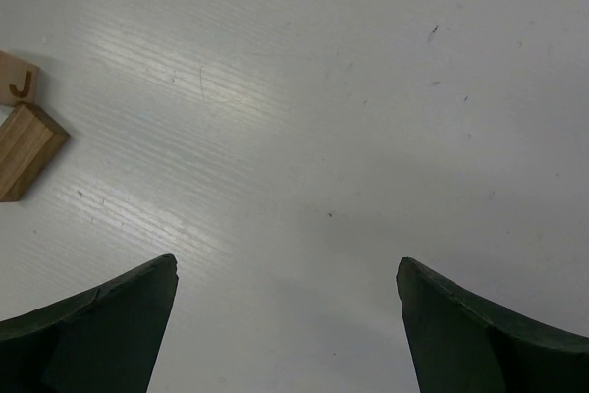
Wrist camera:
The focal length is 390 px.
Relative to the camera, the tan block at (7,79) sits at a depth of 0.23 m.
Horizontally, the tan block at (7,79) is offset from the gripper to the left.
